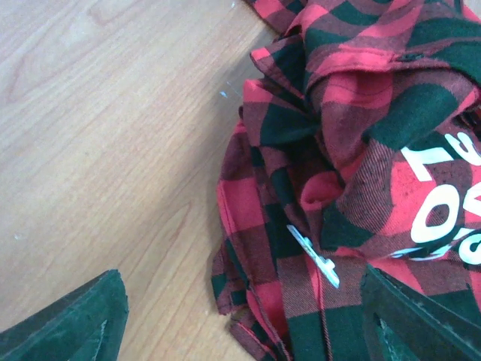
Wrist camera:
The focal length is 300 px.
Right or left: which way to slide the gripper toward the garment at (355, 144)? Going by the photo, right.
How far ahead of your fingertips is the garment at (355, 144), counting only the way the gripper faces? 0.055 m along the approach axis.
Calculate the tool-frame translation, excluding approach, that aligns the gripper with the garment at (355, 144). Shift 0.050 m to the right and 0.031 m up.
